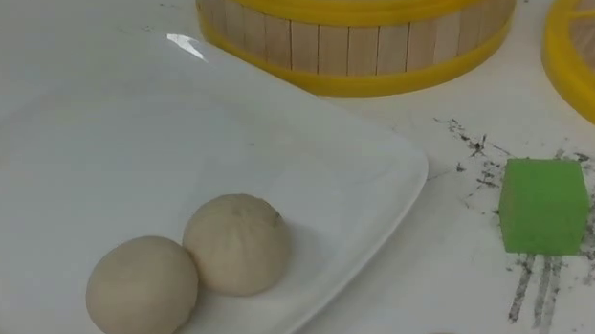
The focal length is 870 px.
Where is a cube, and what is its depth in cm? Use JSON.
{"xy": [544, 195], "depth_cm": 42.2}
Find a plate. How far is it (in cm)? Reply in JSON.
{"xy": [179, 128], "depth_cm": 52.8}
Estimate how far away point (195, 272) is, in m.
0.402
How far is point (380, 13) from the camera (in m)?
0.511
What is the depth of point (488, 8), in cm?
54.0
